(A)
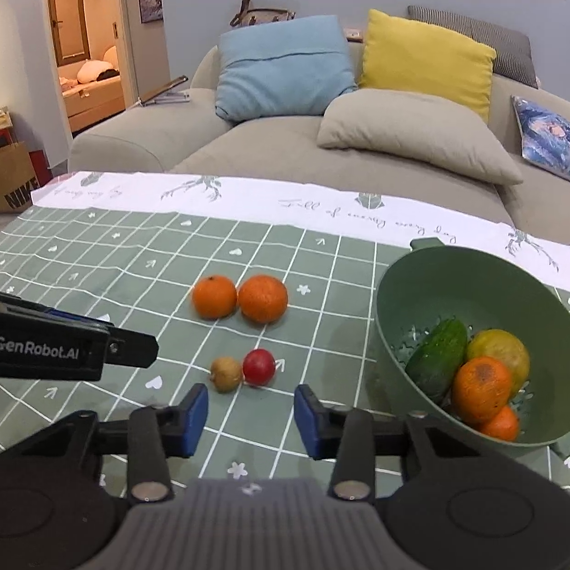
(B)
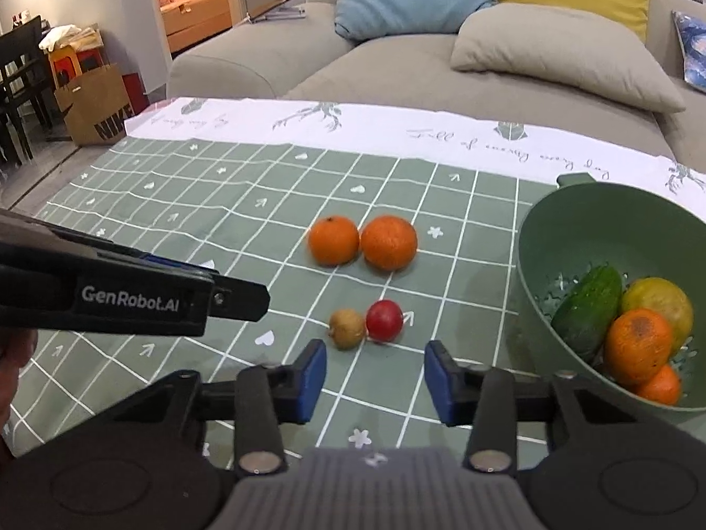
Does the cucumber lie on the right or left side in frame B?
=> Right
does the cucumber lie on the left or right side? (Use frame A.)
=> Right
